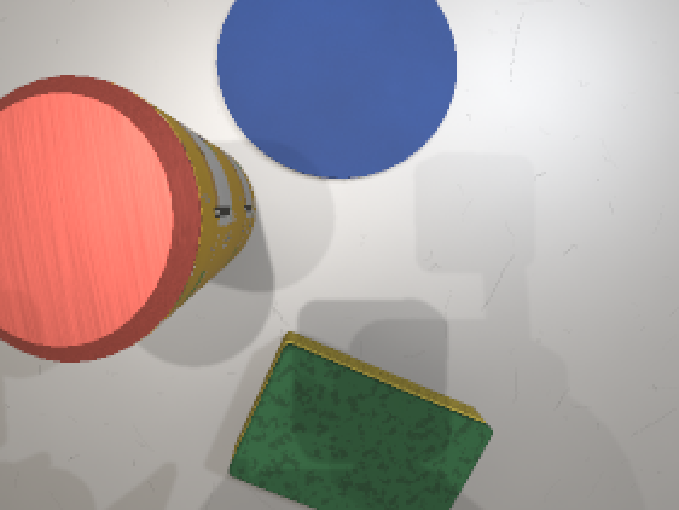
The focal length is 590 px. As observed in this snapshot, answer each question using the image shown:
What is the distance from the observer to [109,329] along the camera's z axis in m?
0.095

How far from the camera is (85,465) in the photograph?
0.232 meters

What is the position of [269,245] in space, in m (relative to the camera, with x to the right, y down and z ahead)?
(-0.028, -0.004, 0.229)

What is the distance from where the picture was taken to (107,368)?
229 mm

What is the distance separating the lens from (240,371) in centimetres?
23.3

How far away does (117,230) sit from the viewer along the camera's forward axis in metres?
0.093

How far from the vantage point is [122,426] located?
0.760 feet

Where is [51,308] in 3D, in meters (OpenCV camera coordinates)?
(-0.050, 0.009, 0.094)

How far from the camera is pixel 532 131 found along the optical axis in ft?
0.761

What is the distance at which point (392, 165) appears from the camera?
0.739ft
